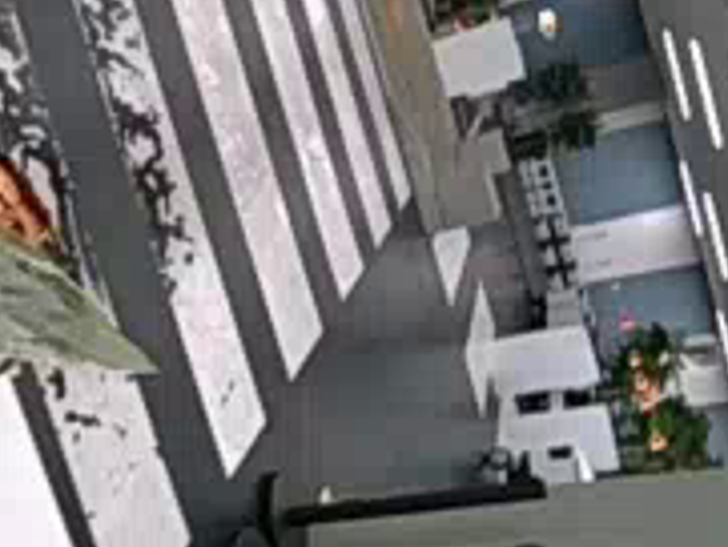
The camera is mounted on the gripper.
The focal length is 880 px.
As far as I can tell, the spot at (512,496) is 290 centimetres from the camera.
The spot at (597,211) and the spot at (388,400) sit about 1104 centimetres from each other.
Measured from the camera, the farther of the spot at (637,207) and the spot at (110,18) is the spot at (637,207).
The camera depth at the spot at (283,34) is 438 centimetres.
In this photo, of the spot at (597,211) and the spot at (78,207), the one closer to the camera is the spot at (78,207).
distance from the spot at (78,207) to the spot at (110,18) is roughly 73 centimetres
From where the picture was taken, the spot at (388,400) is about 481 centimetres away.
